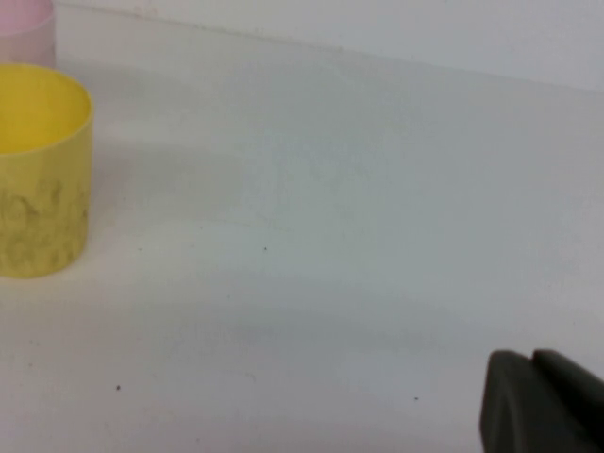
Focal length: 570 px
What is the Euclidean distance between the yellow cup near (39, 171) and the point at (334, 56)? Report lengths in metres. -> 0.369 m
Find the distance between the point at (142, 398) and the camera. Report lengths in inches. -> 10.1 in
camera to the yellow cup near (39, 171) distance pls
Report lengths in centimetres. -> 24.2 cm
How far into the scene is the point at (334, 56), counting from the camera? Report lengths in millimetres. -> 549 mm
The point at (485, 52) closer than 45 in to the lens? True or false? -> true
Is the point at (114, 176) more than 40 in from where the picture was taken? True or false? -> false
